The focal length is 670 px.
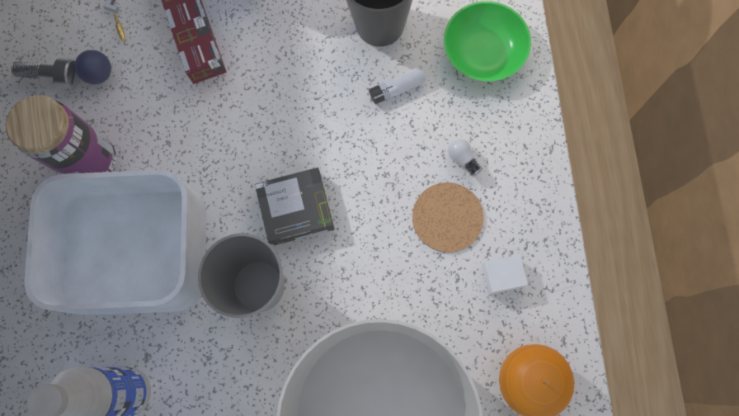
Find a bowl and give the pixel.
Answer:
(487,40)

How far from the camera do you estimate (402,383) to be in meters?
0.76

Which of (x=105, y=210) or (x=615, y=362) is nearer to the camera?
(x=105, y=210)

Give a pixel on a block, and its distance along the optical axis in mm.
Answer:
(504, 274), 760 mm

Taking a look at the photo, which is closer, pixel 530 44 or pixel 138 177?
pixel 138 177

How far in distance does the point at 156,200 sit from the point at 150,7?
26.4 centimetres

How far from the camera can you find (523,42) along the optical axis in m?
0.83

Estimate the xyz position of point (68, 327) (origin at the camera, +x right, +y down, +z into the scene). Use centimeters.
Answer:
(-35.5, 14.0, 78.6)

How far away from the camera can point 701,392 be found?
1.24 metres

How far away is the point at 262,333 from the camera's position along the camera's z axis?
2.553 feet

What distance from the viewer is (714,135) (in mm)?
1108

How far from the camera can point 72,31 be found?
0.87m

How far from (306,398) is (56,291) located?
315 millimetres

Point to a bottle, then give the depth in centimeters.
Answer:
(92, 393), 63.0 centimeters

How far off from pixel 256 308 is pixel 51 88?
1.288 ft

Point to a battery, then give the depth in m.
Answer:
[397, 85], 0.821 m

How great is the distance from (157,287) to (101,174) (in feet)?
0.49

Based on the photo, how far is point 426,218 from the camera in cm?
79.9

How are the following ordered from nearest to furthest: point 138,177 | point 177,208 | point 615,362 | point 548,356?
1. point 548,356
2. point 138,177
3. point 177,208
4. point 615,362

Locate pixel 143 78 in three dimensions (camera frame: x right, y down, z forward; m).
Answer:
(-0.289, -0.165, 0.855)

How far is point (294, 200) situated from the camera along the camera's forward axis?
784mm
